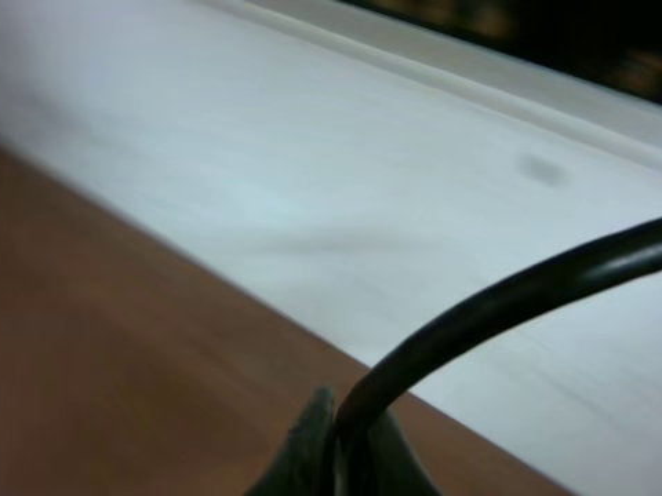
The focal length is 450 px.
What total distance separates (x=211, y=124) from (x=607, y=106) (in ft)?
1.359

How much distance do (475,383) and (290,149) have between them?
33.6 cm

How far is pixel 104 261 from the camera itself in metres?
0.665

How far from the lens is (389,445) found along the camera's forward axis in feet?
0.219

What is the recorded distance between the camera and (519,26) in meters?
0.387

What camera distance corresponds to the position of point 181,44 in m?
0.509

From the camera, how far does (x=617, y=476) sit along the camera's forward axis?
453 millimetres

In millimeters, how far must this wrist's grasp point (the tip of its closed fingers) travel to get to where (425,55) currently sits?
356

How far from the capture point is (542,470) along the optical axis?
0.509 metres

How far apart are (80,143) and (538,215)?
0.693 metres

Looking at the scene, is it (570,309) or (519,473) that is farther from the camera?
(519,473)

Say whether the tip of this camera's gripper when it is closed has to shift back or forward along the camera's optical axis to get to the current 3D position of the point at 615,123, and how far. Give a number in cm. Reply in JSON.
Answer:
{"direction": "forward", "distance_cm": 22.9}

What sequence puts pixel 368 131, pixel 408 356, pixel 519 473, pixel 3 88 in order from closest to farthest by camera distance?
pixel 408 356 < pixel 368 131 < pixel 519 473 < pixel 3 88

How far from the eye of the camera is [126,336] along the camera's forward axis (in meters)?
0.570

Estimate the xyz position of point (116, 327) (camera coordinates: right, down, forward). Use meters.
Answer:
(-0.272, 0.101, 0.579)

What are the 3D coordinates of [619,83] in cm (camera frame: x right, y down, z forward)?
(23.7, -13.5, 35.3)

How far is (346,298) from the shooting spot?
55.3 centimetres

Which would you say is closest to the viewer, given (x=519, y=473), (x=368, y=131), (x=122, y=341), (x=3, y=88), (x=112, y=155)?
(x=368, y=131)

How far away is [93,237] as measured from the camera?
698 mm

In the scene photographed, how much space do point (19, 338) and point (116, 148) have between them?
0.293 meters

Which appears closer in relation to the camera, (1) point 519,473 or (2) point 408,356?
(2) point 408,356

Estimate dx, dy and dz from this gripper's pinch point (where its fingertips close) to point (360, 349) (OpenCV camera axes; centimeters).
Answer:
(3.5, 9.8, 49.0)

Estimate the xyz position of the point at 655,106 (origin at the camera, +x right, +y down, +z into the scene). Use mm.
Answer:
(256, -112, 338)

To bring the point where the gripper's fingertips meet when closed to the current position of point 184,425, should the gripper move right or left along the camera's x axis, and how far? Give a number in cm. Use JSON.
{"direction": "left", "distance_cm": 16.4}

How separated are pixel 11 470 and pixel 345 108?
47.0 centimetres

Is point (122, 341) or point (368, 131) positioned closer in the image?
point (368, 131)

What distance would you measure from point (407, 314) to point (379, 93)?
24.6 cm
